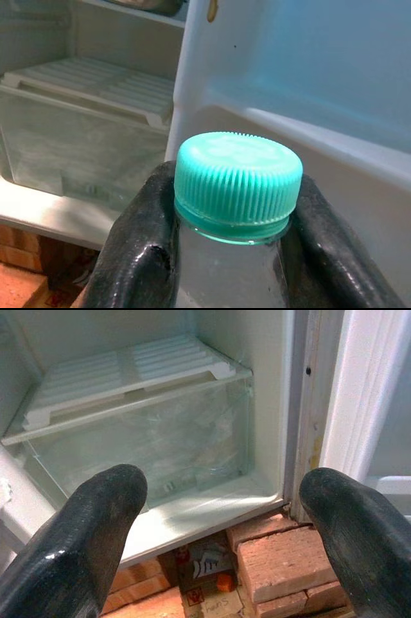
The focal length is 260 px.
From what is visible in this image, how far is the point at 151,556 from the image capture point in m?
0.48

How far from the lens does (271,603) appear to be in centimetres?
48.3

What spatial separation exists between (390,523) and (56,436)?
41.8 centimetres

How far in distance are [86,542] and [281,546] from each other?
484 millimetres

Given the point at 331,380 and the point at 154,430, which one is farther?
the point at 154,430

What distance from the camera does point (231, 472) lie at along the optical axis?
559 millimetres

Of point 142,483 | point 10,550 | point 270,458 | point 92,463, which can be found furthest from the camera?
point 270,458

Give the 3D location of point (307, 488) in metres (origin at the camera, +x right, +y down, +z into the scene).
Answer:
(0.037, 0.010, 0.097)

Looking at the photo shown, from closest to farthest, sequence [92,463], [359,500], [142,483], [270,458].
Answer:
[359,500], [142,483], [92,463], [270,458]

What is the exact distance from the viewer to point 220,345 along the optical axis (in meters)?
0.51

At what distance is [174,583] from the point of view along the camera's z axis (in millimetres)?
607

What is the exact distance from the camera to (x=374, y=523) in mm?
64

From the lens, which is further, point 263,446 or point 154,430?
point 263,446

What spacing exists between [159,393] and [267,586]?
1.201ft

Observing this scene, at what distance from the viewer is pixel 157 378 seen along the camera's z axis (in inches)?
15.51

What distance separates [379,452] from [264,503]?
24.7 centimetres

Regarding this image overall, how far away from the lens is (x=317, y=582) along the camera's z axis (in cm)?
48.0

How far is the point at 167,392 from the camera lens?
40.0 cm

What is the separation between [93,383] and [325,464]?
0.38 meters

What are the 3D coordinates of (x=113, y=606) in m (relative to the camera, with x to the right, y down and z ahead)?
(-0.197, 0.303, 0.550)

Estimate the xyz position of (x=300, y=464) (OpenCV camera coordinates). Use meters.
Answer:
(0.149, 0.003, 0.419)

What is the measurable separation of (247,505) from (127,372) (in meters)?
0.32
